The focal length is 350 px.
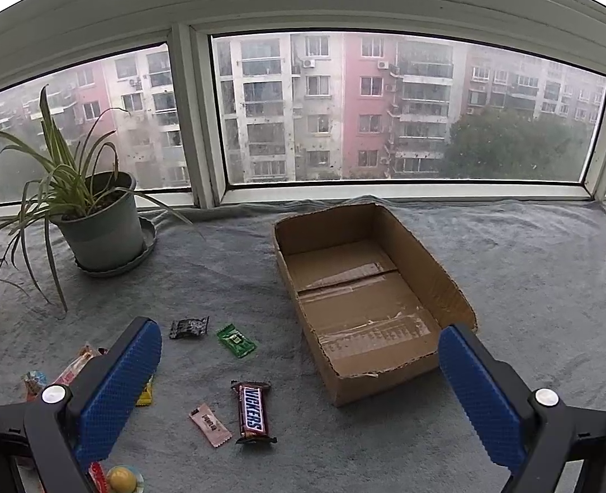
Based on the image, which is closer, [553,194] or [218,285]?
[218,285]

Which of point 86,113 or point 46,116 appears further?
point 86,113

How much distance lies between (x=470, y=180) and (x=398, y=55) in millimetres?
298

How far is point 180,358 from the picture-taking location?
37.1 centimetres

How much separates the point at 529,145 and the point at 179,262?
0.707m

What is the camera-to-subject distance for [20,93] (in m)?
0.472

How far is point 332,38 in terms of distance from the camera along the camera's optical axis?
0.472 meters

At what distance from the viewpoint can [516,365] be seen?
1.112 feet

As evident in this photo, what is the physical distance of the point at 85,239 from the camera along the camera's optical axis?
16.73 inches

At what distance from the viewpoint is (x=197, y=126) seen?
0.512m

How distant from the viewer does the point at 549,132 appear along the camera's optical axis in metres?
0.564

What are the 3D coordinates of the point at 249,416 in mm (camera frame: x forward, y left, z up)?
(299, 50, -163)

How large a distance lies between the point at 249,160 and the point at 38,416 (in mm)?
586

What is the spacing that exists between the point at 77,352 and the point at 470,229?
63.6 cm

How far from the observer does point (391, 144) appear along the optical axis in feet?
1.941

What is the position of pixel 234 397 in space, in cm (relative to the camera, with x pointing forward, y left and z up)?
(33.5, 7.1, -16.0)

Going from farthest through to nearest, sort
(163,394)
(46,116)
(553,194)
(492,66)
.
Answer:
(553,194) → (492,66) → (46,116) → (163,394)

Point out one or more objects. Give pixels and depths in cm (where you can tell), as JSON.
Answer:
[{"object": "cardboard box", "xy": [373, 381], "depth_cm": 29.8}, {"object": "cloth", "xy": [546, 319], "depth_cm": 38.5}, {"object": "windows", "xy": [401, 112]}]
